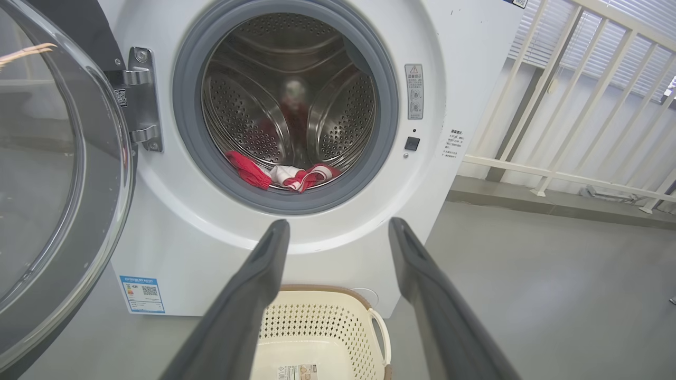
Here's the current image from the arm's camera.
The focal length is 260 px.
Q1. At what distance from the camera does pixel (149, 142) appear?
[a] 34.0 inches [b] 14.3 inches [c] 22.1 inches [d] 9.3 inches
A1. [b]

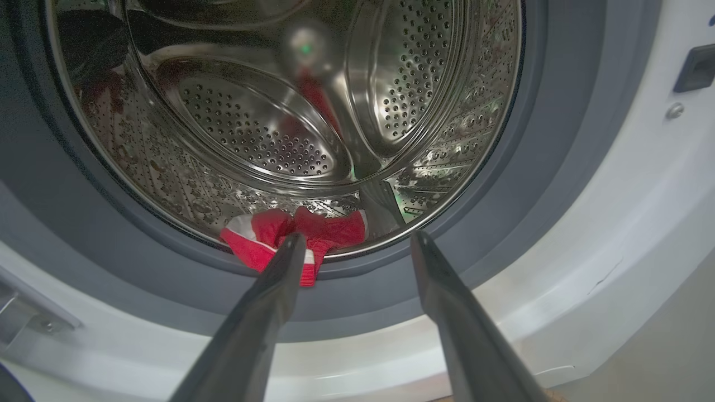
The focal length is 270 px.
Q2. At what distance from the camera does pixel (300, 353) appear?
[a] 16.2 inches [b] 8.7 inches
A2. [b]

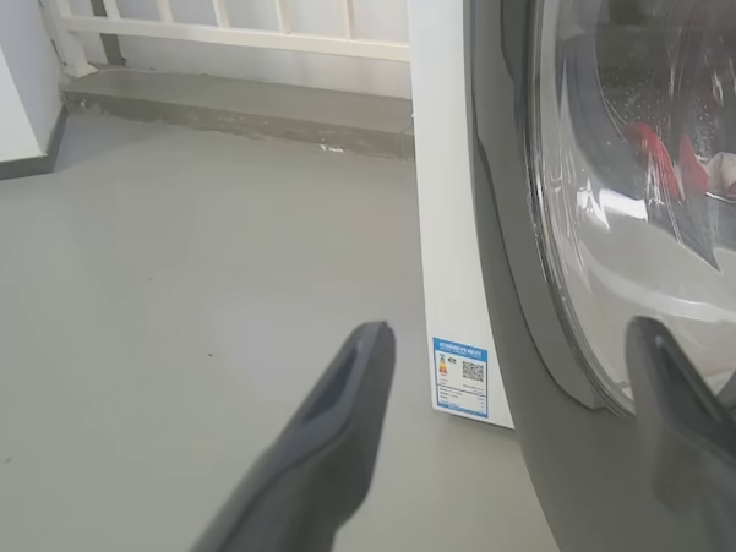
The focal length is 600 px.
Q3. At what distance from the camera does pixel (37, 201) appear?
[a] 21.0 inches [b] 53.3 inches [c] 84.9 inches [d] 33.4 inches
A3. [b]

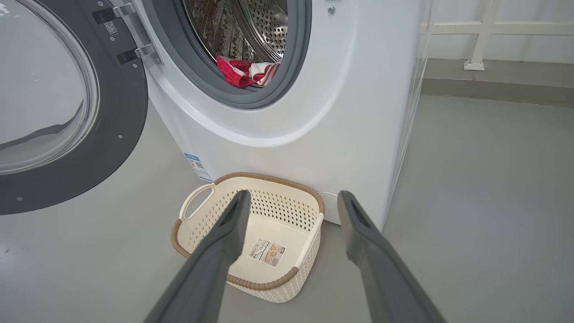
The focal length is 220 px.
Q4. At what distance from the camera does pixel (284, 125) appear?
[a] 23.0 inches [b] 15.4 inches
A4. [b]

